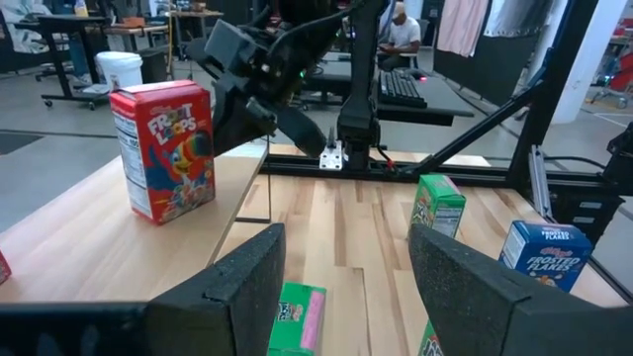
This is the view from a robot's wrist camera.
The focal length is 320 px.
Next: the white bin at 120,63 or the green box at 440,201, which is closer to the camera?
The green box sits closer.

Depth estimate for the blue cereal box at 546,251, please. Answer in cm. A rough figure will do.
Maybe 36 cm.

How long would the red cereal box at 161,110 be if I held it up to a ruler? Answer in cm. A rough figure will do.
around 13 cm

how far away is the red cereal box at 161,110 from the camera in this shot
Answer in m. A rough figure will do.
0.27 m or so.

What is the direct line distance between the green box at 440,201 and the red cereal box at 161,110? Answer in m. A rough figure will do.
Around 0.35 m, point to point.

